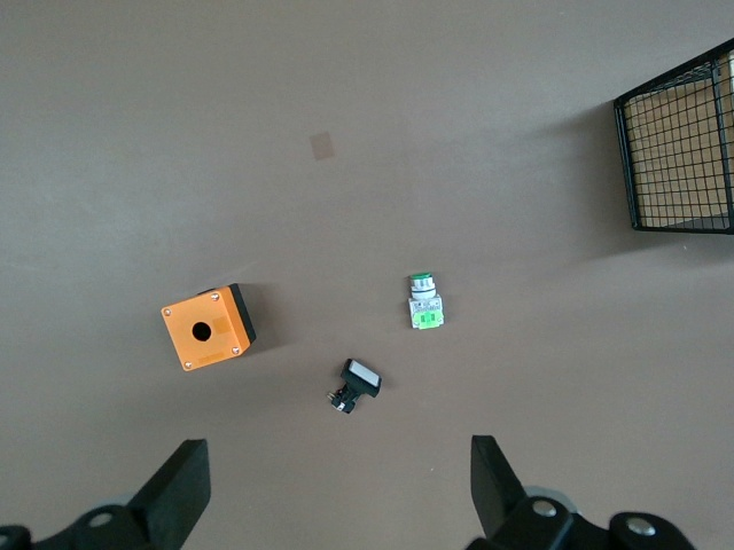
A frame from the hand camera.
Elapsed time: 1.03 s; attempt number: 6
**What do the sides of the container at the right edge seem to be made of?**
They seem to be made of black metal wire mesh.

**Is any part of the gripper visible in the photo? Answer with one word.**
Yes

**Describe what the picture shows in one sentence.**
Two dark gripper fingers reach in from the bottom over a plain greyish surface holding an orange box with a round hole, a small green-and-white part, a small black part with a pale panel, and a black wire basket at the right edge.

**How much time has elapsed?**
The elapsed time is 1.03 s.

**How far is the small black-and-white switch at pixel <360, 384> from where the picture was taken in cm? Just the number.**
53.5

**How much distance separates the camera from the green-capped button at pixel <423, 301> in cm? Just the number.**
52.3

